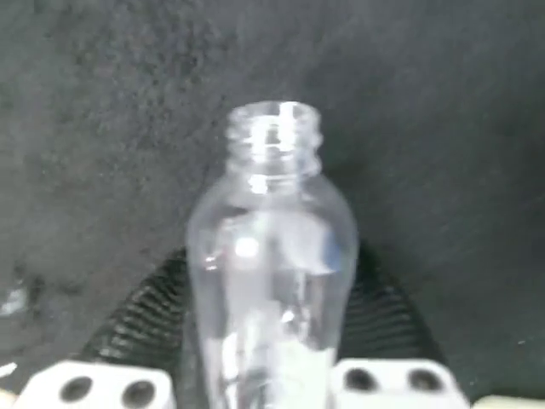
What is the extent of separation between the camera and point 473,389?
0.495ft

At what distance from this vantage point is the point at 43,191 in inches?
5.09

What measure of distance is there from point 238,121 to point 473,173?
0.066 m

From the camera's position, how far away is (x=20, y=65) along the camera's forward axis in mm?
108

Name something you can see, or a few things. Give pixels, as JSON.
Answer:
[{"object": "clear bottle", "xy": [272, 221]}]

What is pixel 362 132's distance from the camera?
0.343ft

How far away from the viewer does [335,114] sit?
103mm

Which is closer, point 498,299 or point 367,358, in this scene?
point 367,358

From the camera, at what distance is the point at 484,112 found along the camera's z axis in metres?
0.098

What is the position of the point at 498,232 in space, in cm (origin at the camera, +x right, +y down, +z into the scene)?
(6.8, 1.0, 11.5)

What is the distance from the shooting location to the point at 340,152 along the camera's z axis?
108mm

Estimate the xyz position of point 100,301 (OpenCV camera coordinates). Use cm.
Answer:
(-6.6, 4.0, 15.3)

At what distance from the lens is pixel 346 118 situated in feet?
0.338

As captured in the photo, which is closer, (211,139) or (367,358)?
(367,358)

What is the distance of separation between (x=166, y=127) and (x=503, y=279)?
114 mm

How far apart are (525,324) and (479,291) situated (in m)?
0.022

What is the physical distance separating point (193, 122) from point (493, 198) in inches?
3.43

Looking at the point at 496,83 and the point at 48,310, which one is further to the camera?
the point at 48,310
